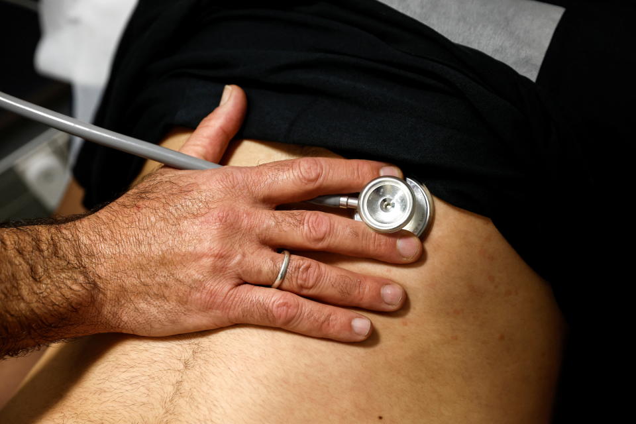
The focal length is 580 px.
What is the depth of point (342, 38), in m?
0.378
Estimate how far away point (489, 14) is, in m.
0.384
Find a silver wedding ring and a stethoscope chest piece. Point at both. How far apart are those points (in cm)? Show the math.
Silver wedding ring: pixel (282, 270), depth ~ 32.9 cm
Stethoscope chest piece: pixel (395, 205), depth ~ 32.8 cm
Gap in the image plane ~ 7.4 cm
Depth gap = 32.9 - 32.8 = 0.1 cm
Distance = sqrt(gap in the image plane**2 + depth gap**2) = sqrt(7.4**2 + 0.1**2) = 7.4 cm
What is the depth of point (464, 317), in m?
0.336
